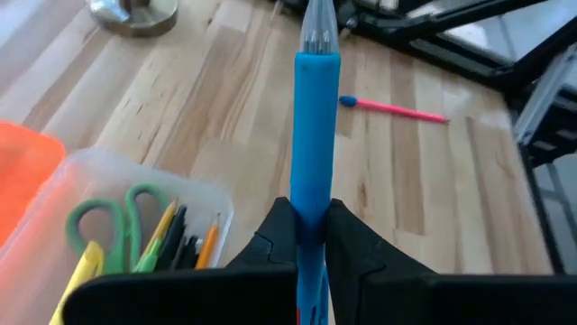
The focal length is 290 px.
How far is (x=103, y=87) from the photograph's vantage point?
296 millimetres

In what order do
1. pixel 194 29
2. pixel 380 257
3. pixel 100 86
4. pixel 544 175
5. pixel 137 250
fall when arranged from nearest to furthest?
pixel 380 257 → pixel 137 250 → pixel 100 86 → pixel 194 29 → pixel 544 175

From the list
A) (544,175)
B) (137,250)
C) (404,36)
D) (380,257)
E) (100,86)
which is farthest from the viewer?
(544,175)

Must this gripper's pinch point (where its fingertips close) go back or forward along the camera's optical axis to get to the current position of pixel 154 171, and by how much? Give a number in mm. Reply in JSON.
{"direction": "forward", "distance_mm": 131}

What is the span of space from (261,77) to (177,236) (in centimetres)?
22.1

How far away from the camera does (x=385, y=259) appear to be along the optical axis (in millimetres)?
64

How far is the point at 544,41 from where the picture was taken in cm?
44.5

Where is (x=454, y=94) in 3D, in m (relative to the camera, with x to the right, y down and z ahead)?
(0.269, -0.116, 0.475)

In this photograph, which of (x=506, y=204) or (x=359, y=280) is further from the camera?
(x=506, y=204)

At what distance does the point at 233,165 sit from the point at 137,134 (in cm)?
9.7

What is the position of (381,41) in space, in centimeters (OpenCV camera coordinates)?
(14.8, -20.0, 47.2)

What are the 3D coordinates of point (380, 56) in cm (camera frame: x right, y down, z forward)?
(14.4, -17.3, 46.2)

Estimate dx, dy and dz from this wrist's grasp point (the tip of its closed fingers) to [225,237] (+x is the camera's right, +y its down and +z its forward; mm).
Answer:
(-68, 46, 154)

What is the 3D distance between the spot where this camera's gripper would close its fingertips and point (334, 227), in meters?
0.023

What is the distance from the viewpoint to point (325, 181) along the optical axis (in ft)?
0.304

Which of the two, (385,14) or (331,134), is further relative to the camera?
(385,14)

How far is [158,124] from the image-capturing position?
29.6cm

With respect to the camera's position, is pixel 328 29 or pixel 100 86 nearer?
pixel 328 29

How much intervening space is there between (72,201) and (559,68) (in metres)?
0.642

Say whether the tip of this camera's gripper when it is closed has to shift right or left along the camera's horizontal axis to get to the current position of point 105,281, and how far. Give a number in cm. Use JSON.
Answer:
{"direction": "left", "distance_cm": 3.2}

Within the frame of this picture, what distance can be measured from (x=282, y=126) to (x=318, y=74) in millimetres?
262

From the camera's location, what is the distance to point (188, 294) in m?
0.034

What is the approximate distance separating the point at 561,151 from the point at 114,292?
0.809 meters

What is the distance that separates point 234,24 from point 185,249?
30.4 centimetres

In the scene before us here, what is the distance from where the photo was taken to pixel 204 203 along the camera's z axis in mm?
248

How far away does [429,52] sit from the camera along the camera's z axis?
1.570 ft

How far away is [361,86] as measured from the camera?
16.37 inches
